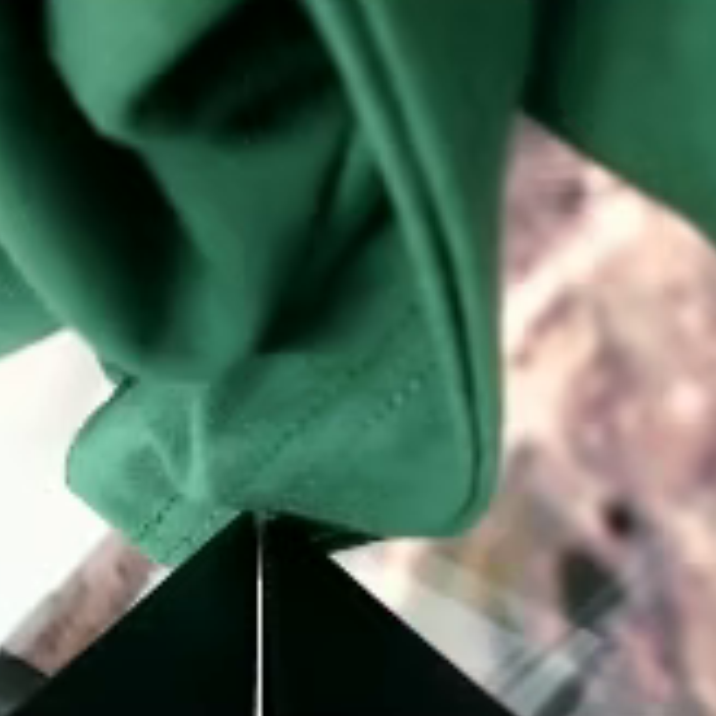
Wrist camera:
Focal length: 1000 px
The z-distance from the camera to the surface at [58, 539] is 11 inches.
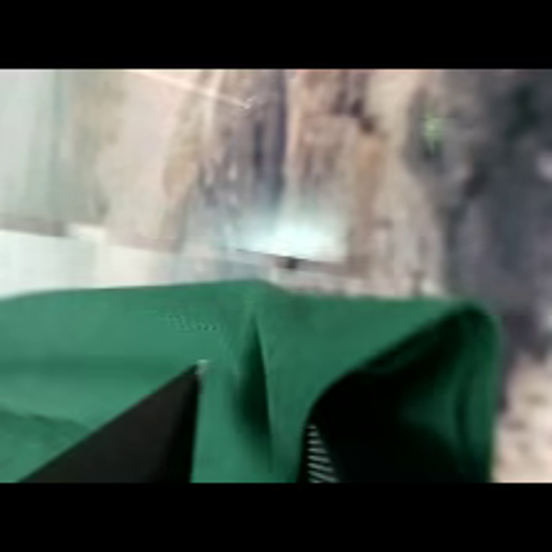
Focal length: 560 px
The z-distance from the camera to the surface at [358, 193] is 9 inches.
